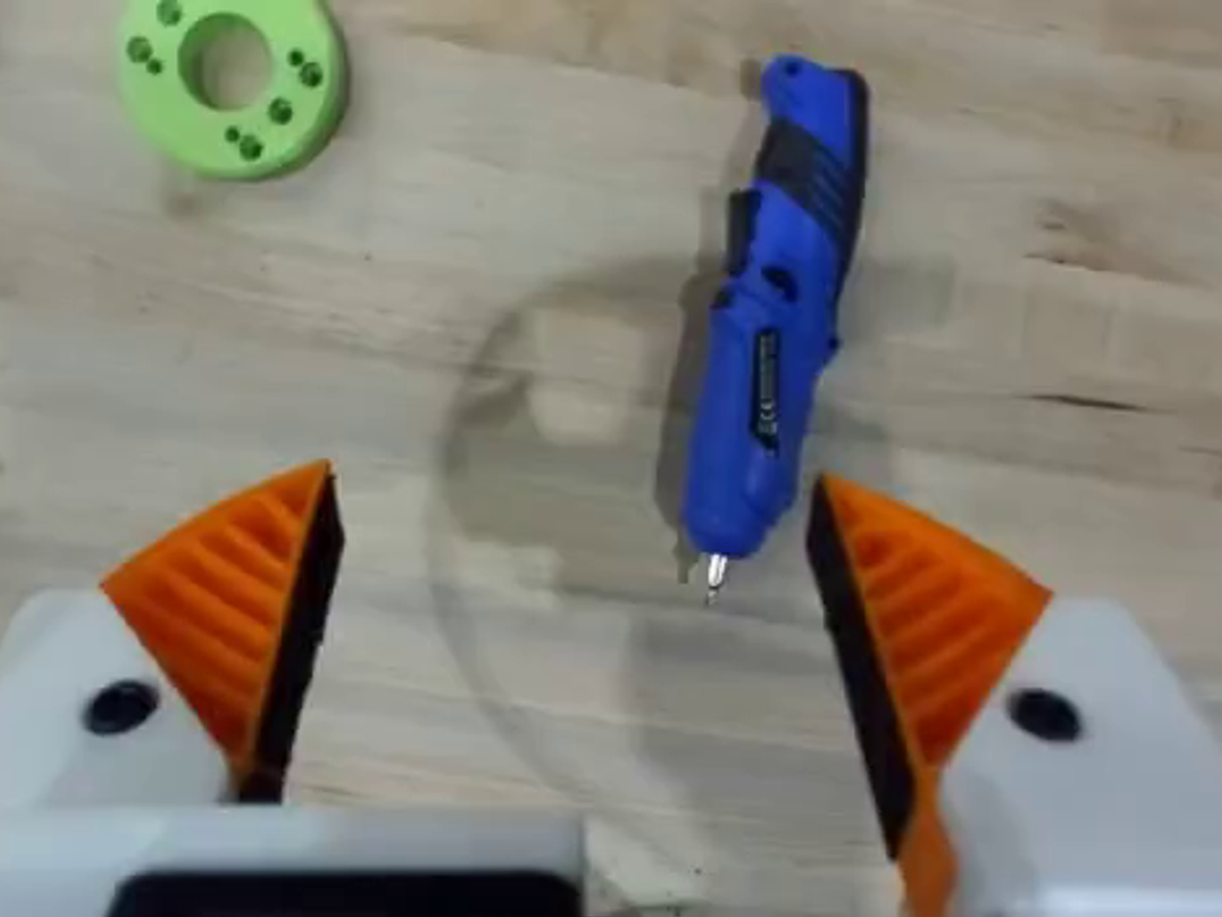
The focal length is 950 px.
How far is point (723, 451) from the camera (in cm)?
38.3
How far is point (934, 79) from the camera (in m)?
0.408
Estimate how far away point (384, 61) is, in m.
0.402
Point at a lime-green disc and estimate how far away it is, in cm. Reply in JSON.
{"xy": [254, 141], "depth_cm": 39.2}
